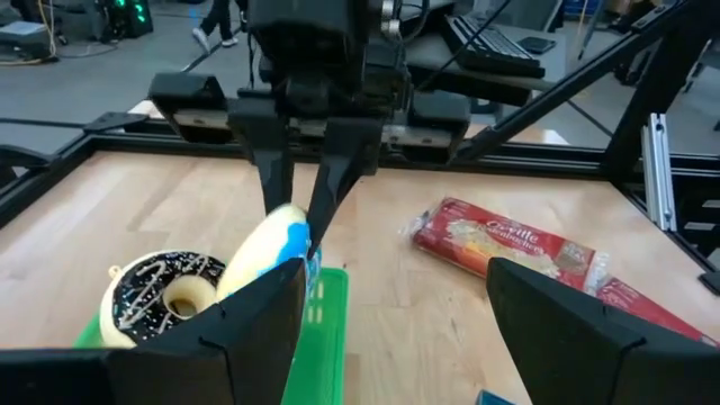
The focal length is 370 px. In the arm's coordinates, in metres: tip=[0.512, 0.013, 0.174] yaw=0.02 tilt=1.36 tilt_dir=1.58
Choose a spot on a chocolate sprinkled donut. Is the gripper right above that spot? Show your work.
Chocolate sprinkled donut: pixel (167, 295)
Going straight down, the gripper lands: below the image
Gap right in the image ~ -0.117 m
Gap up in the image ~ 0.065 m
Image right, in the arm's axes = (cos(yaw), sin(yaw)) = (cos(0.02), sin(0.02)) = (1.000, 0.020)
Image up, in the arm's axes = (-sin(yaw), cos(yaw)) = (-0.020, 1.000)
Move = gap right * image right + gap up * image up = -0.117 * (1.000, 0.020) + 0.065 * (-0.020, 1.000) = (-0.118, 0.063) m
Target = tip + move = (0.512, 0.013) + (-0.118, 0.063) = (0.394, 0.076) m
Distance to move = sqrt((-0.118)**2 + 0.063**2) = 0.134 m
Lined up (within 0.02 m)? 0.134 >= 0.02, so no
